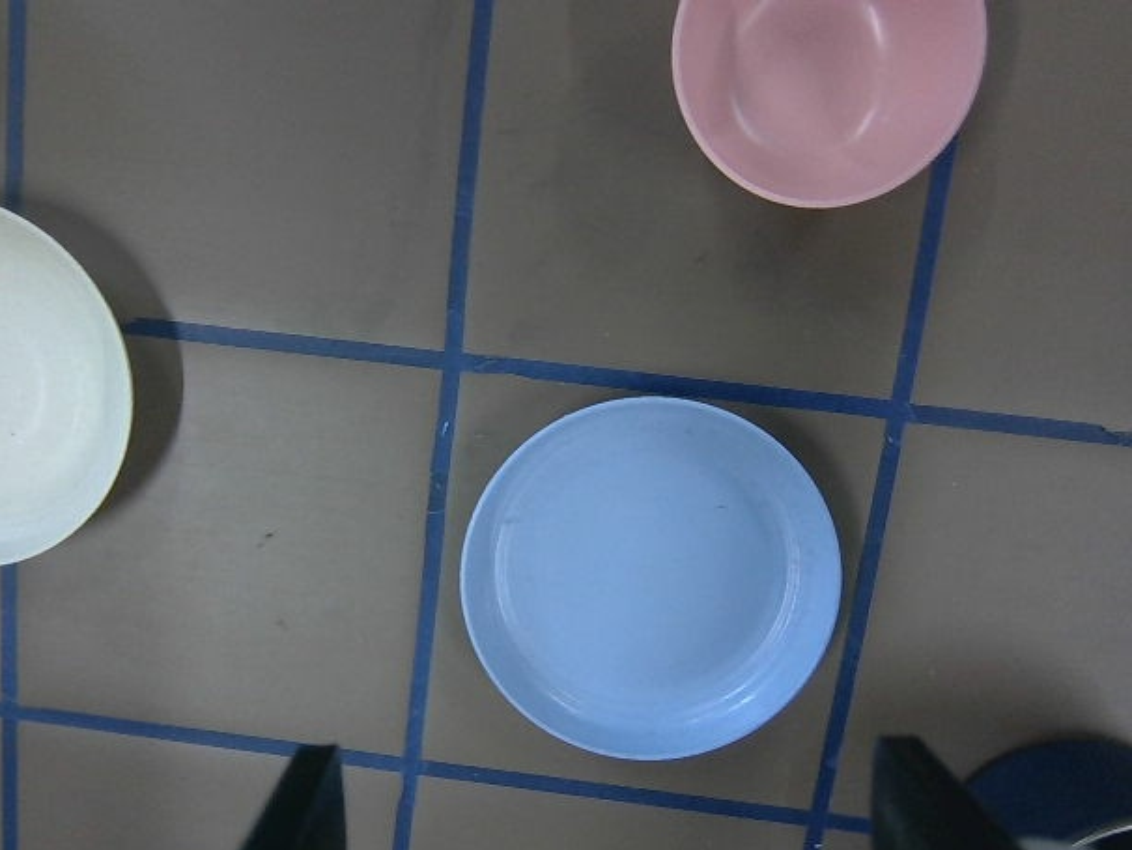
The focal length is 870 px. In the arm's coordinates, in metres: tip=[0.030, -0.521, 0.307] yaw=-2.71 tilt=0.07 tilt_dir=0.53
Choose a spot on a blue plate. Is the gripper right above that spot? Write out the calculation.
Blue plate: pixel (652, 565)
Spot straight below the gripper: (600, 486)
Error right in the picture ≈ 0.028 m
Error up in the picture ≈ -0.045 m
Picture right, in the arm's axes = (cos(yaw), sin(yaw)) = (cos(-2.71), sin(-2.71)) = (-0.908, -0.418)
Picture up, in the arm's axes = (-sin(yaw), cos(yaw)) = (0.418, -0.908)
Move = error right × picture right + error up × picture up = 0.028 × (-0.908, -0.418) + (-0.045) × (0.418, -0.908) = (-0.044, 0.029) m
New position = tip + move = (0.030, -0.521) + (-0.044, 0.029) = (-0.014, -0.492) m
Length of the move = √((-0.044)² + 0.029²) = 0.053 m
Lined up (within 0.02 m)? 0.053 ≥ 0.02, so no
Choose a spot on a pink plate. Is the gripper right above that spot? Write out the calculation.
Pink plate: pixel (819, 101)
Spot straight below the gripper: (600, 486)
Error right in the picture ≈ 0.109 m
Error up in the picture ≈ 0.192 m
Picture right, in the arm's axes = (cos(yaw), sin(yaw)) = (cos(-2.71), sin(-2.71)) = (-0.908, -0.418)
Picture up, in the arm's axes = (-sin(yaw), cos(yaw)) = (0.418, -0.908)
Move = error right × picture right + error up × picture up = 0.109 × (-0.908, -0.418) + 0.192 × (0.418, -0.908) = (-0.019, -0.220) m
New position = tip + move = (0.030, -0.521) + (-0.019, -0.220) = (0.011, -0.741) m
Length of the move = √((-0.019)² + (-0.220)²) = 0.221 m
Lined up (within 0.02 m)? 0.221 ≥ 0.02, so no
